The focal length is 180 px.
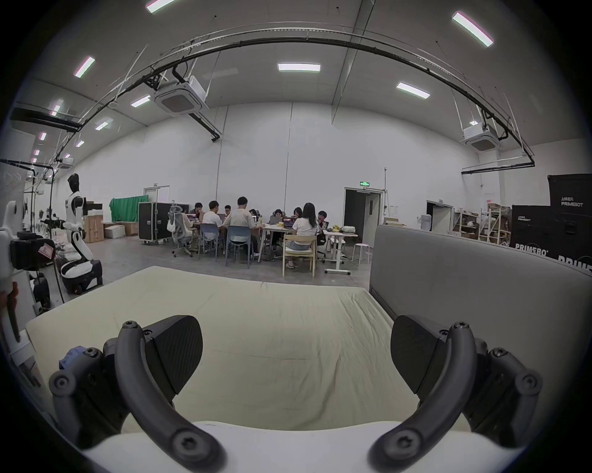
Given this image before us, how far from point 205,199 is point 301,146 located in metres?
3.941

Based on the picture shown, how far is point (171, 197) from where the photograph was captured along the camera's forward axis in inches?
229.58

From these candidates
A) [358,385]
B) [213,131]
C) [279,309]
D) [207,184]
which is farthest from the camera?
[207,184]

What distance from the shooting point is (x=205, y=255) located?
3.776 metres

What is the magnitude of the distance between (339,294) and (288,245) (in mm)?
1909

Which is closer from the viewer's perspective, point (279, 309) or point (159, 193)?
point (279, 309)

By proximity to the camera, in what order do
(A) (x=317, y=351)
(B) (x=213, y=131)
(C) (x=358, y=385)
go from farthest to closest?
(B) (x=213, y=131) > (A) (x=317, y=351) > (C) (x=358, y=385)

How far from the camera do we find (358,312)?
91.2 centimetres

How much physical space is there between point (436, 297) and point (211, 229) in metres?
3.611

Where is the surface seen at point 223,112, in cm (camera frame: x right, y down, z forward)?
(-282.0, -486.2, 538.4)

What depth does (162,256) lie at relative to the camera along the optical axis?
3248 millimetres

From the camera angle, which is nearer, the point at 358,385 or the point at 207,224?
the point at 358,385

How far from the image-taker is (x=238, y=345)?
1.971ft

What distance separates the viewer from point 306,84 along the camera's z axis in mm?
4255

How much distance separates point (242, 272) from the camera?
113.91 inches

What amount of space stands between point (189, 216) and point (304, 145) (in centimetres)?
435.3

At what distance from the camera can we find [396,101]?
13.783 feet

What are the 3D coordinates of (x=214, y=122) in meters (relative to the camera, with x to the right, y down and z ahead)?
(-3.187, -4.480, 5.436)

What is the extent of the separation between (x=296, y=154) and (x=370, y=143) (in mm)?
2776

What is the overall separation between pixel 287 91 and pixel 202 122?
3.024 m

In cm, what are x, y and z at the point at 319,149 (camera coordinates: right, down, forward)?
(83.6, -304.6, 559.6)

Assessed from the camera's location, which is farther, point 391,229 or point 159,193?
point 159,193

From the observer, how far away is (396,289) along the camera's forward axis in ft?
2.765
